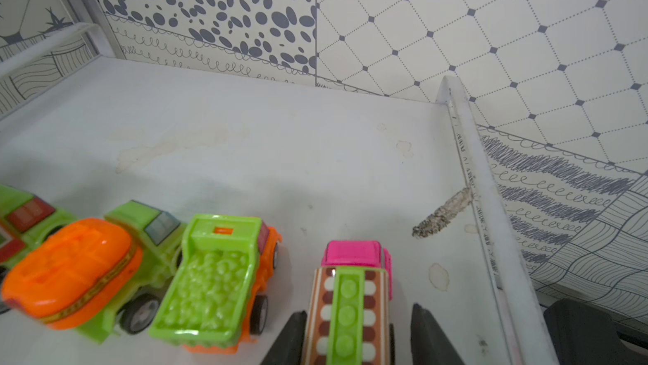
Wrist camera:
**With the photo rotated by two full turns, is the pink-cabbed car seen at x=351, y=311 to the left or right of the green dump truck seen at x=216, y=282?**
right

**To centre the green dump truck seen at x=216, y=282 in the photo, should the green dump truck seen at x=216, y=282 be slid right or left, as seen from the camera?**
right

